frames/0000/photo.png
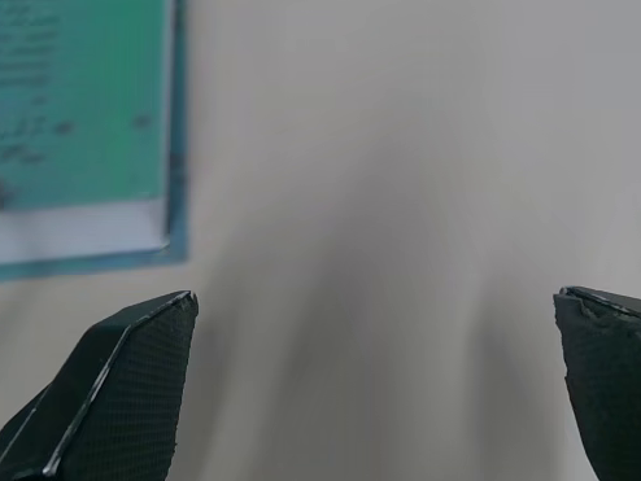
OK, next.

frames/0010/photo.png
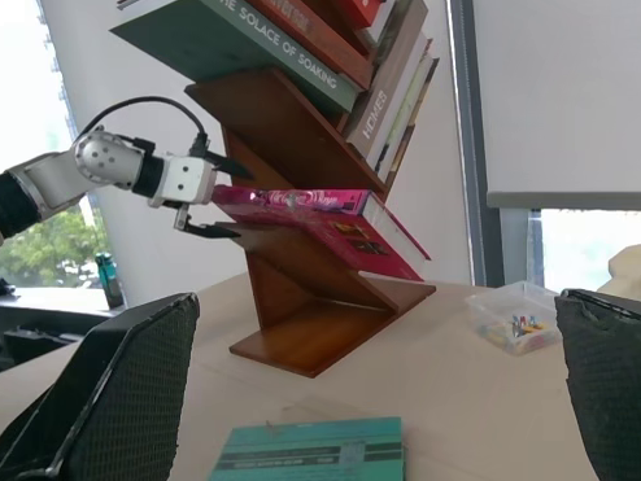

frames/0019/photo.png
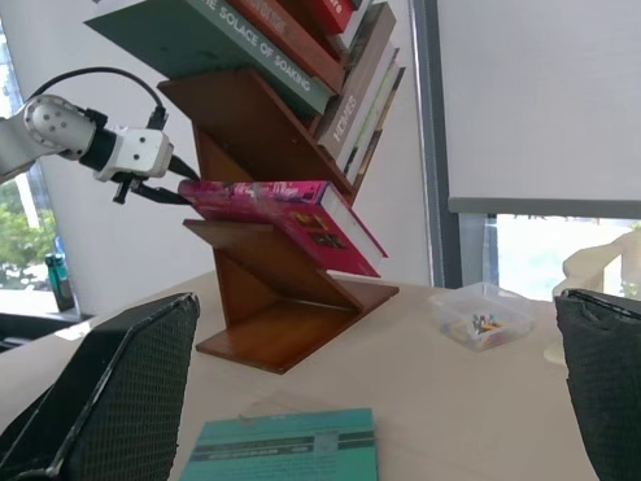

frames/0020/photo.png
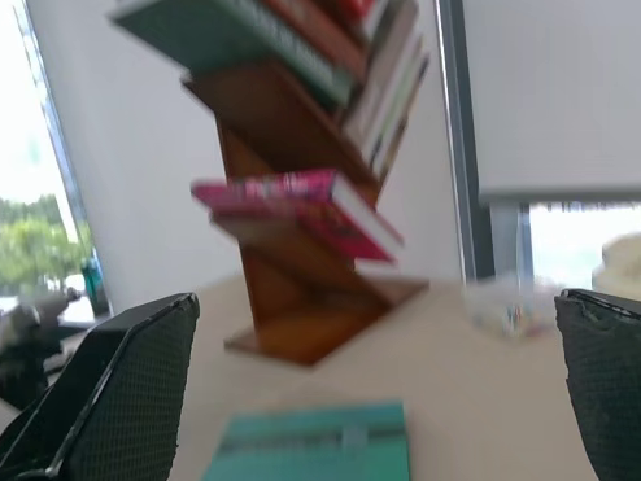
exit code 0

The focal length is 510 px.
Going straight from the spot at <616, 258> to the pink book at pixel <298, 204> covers 353 mm.
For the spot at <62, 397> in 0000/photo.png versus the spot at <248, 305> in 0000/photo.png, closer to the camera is the spot at <62, 397> in 0000/photo.png.
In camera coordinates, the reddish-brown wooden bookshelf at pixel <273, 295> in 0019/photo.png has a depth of 807 mm.
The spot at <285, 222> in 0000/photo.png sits 151 mm from the camera.
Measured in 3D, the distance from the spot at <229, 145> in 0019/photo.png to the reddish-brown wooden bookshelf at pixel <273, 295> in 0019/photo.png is 248 mm.
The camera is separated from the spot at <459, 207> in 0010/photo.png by 966 mm.
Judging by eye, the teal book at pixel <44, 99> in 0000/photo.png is 150 mm from the camera.
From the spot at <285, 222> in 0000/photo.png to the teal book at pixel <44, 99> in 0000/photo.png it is 78 mm.
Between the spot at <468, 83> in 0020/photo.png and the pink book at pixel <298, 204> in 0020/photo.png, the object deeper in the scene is the spot at <468, 83> in 0020/photo.png.
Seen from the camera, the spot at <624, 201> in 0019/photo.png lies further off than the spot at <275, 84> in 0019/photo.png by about 243 mm.
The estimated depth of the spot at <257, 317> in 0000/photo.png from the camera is 136 mm.
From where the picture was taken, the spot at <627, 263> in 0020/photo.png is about 539 mm away.
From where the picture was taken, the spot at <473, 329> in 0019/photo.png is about 625 mm away.
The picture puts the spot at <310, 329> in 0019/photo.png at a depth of 694 mm.
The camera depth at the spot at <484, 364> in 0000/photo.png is 131 mm.
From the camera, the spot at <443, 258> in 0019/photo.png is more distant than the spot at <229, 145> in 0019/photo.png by 313 mm.
